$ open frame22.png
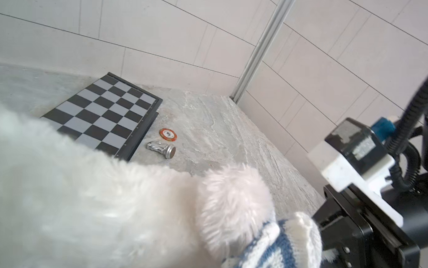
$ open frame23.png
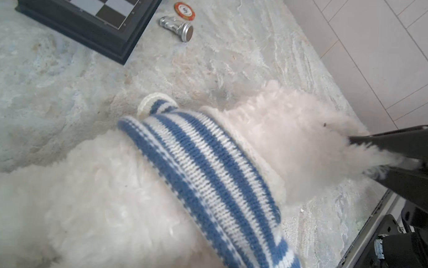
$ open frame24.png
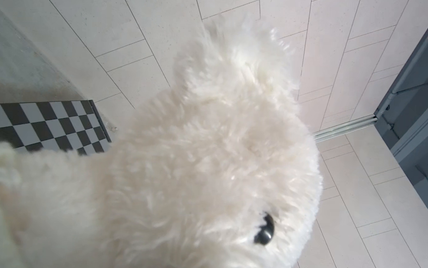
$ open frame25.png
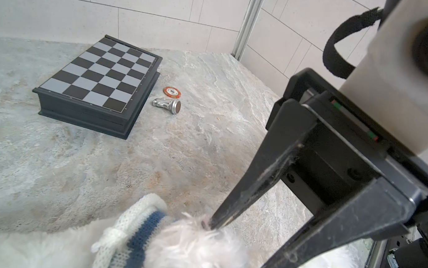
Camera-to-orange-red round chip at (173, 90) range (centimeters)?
Somewhere near 52.4 centimeters.
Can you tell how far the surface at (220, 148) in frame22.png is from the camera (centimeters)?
55.5 centimeters or so.
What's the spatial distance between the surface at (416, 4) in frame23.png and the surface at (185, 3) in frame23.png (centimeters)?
The distance is about 54.2 centimeters.
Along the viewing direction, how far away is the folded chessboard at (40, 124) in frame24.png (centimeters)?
It's 35.2 centimeters away.
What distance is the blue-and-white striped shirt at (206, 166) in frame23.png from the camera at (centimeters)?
10.8 centimeters, roughly.
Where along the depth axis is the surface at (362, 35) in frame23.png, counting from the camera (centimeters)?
That's 59.7 centimeters.
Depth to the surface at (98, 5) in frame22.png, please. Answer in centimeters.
Approximately 49.6 centimeters.
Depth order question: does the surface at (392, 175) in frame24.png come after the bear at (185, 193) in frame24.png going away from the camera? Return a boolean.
True
